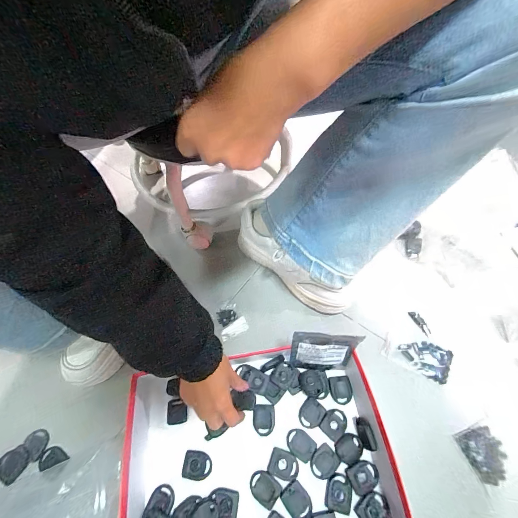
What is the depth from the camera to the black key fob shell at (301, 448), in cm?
37.1
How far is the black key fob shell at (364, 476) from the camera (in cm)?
35.4
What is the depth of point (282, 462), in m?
0.358
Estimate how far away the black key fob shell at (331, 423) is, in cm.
38.2
